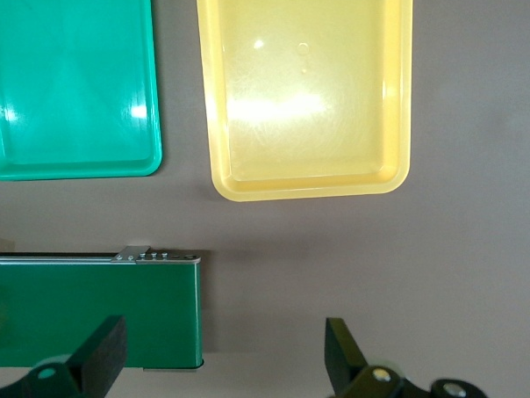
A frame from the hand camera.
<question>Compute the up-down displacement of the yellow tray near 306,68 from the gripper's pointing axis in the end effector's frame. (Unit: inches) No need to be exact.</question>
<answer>8 inches up</answer>
